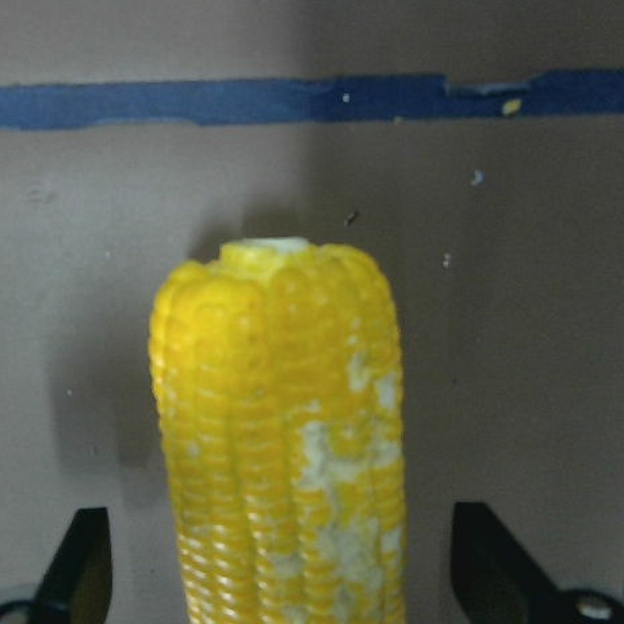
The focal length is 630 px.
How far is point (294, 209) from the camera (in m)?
0.150
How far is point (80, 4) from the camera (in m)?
0.139
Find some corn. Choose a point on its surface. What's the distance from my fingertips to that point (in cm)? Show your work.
Where the fingertips would meet: pixel (277, 526), depth ≈ 16.0 cm
Corn: pixel (276, 367), depth ≈ 11.3 cm
Forward = object depth − fingertip depth = 11.3 − 16.0 = -4.7 cm
Right of the fingertips ≈ -0.4 cm
Down from the fingertips ≈ -4.6 cm
Distance = √(forward² + right² + down²) = √((-4.7)² + (-0.4)² + (-4.6)²) = 6.6 cm
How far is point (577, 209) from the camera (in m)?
0.150
